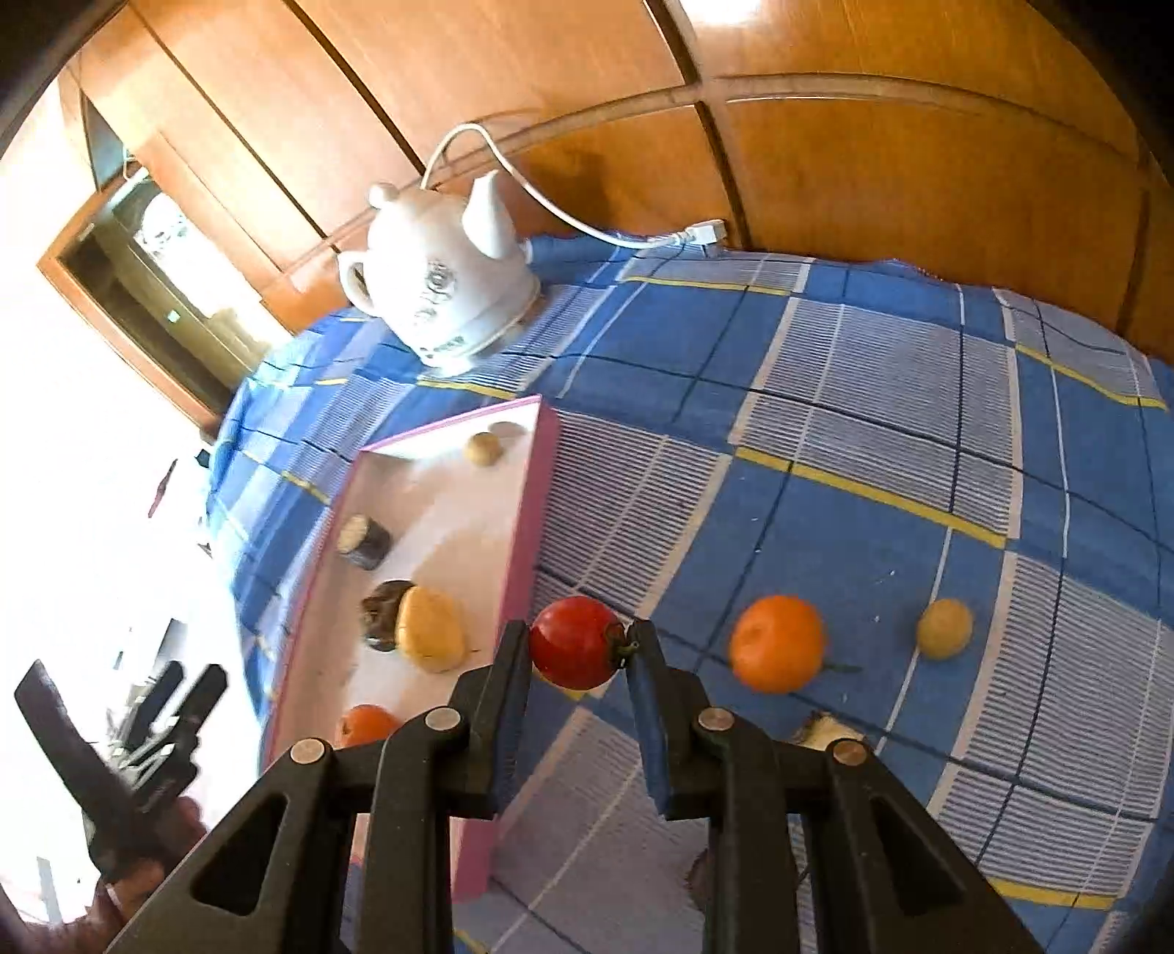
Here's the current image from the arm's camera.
> Which side of the orange at (776, 643) needs a block so the red tomato at (577, 637) can't slide sideways into it, right or left, from the camera's view?
Left.
> Which way, left or right in the camera view, would the orange at (776, 643) need to slide to close the horizontal gap with the red tomato at (577, 637)?
Left.
> In a depth image where larger numbers mean farther from the camera, which would have the larger value, the red tomato at (577, 637) or the orange at (776, 643)?
The orange.
> Swinging the camera right or left would put the small pale fruit at (947, 624) farther from the centre of view. Which is it?
Left.
